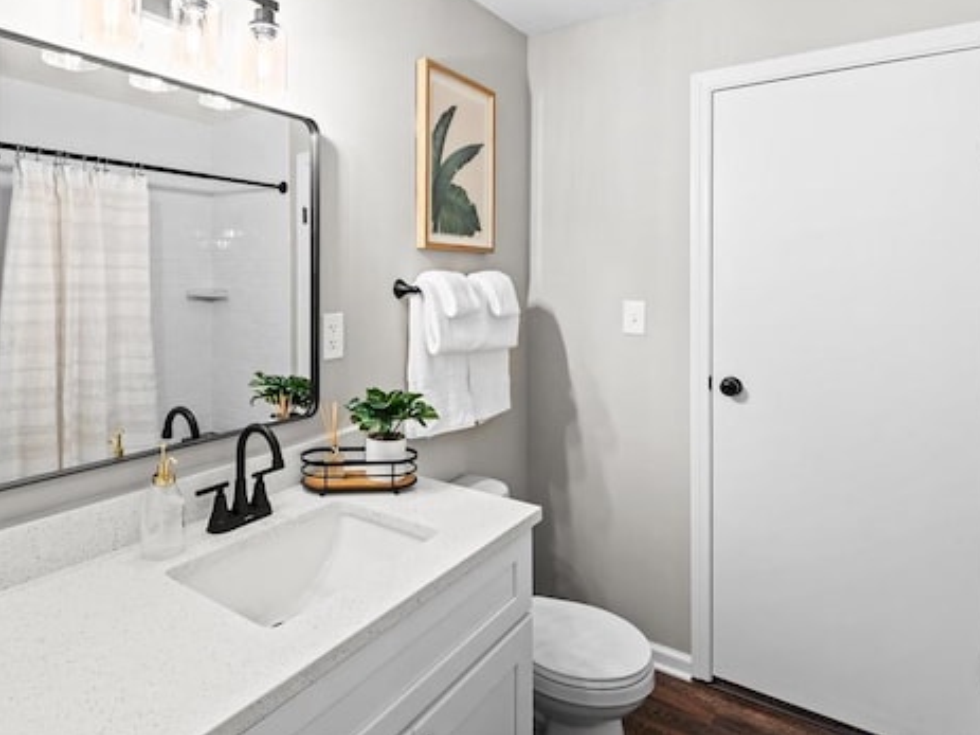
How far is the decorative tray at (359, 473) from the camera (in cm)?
154.3
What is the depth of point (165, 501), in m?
1.170
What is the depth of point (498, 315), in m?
2.108
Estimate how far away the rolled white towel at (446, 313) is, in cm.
191.6
